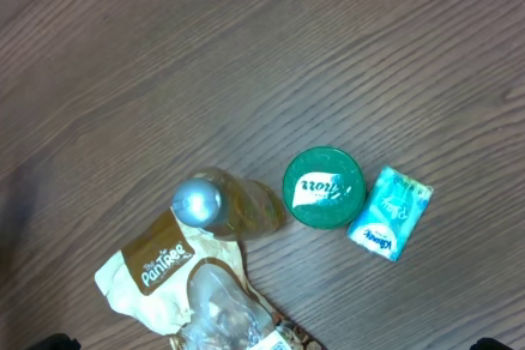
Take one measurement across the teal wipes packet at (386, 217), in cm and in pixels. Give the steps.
Actual size ≈ 7.3 cm
Opposite edges: (370, 249), (409, 177)
Apparent size = √((409 − 370)² + (249 − 177)²) = 82 px
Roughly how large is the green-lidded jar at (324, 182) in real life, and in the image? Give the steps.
Actual size ≈ 6.3 cm
Opposite edges: (324, 146), (324, 228)
Apparent size = 228 − 146 = 82 px
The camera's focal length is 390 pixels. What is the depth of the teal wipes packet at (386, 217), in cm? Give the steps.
Depth = focal length × actual size ÷ apparent size = 390 × 7.3 ÷ 82 = 34.7 cm
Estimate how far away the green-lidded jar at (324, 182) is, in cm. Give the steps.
Depth = focal length × actual size ÷ apparent size = 390 × 6.3 ÷ 82 = 30.0 cm
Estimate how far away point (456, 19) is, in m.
0.37
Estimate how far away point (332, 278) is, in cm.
38.5
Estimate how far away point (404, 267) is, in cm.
37.3
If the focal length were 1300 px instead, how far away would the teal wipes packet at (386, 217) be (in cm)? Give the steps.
Depth = focal length × actual size ÷ apparent size = 1300 × 7.3 ÷ 82 = 115.7 cm
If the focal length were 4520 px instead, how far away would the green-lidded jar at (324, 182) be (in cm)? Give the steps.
Depth = focal length × actual size ÷ apparent size = 4520 × 6.3 ÷ 82 = 347.3 cm
